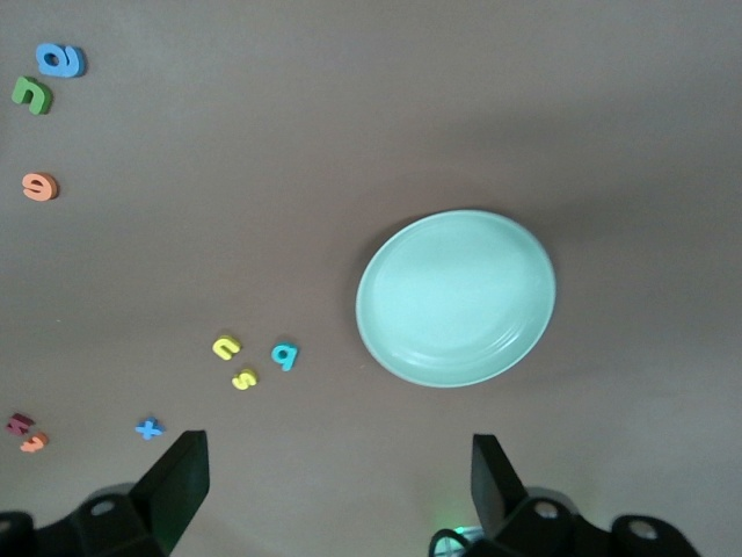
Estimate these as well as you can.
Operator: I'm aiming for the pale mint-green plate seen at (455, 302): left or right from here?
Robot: I'd say right.
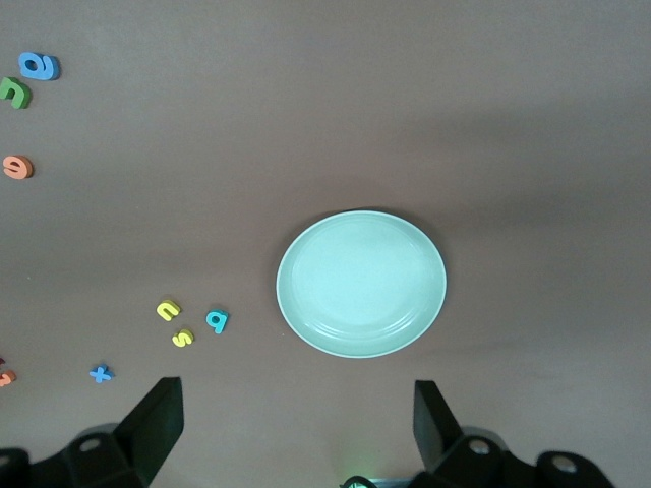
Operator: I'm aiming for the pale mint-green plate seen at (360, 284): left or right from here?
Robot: I'd say right.
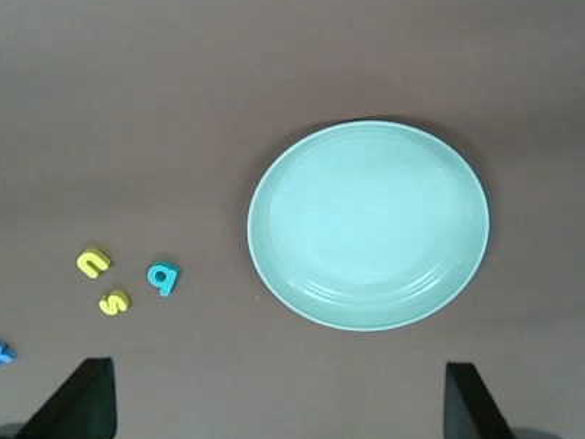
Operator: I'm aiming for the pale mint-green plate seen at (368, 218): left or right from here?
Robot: I'd say right.
